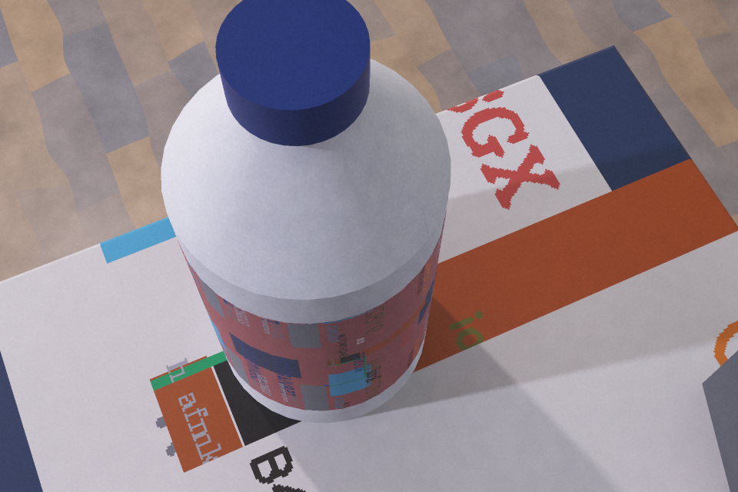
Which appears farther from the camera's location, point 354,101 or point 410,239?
point 410,239

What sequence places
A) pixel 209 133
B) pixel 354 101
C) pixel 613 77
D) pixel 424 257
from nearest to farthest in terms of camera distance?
1. pixel 354 101
2. pixel 209 133
3. pixel 424 257
4. pixel 613 77

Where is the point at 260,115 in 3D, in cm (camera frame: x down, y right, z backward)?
(-2.5, -2.1, -18.4)

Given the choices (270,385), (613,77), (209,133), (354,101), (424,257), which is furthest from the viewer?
(613,77)

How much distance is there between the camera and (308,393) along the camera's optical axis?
0.919 ft

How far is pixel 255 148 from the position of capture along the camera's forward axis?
0.650 feet

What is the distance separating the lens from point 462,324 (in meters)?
0.325

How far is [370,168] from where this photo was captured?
0.670ft

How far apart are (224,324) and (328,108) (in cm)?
9.1

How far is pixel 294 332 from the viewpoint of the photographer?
0.233 m

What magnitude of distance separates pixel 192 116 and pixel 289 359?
70mm

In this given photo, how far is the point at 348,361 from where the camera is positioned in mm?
258

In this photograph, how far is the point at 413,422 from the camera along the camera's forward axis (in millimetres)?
311

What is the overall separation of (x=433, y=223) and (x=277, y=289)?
1.53 inches

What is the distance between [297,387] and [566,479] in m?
0.093

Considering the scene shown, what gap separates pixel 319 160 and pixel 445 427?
5.51 inches

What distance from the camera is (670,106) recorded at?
1184 mm

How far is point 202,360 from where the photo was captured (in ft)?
1.047

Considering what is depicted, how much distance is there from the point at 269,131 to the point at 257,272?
0.037 m

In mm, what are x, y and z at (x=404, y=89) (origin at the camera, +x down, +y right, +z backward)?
(-37, 8, -227)

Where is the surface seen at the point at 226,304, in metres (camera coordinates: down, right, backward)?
(0.014, -0.035, -0.233)

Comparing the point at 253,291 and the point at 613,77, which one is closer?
the point at 253,291

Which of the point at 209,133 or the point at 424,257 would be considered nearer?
the point at 209,133
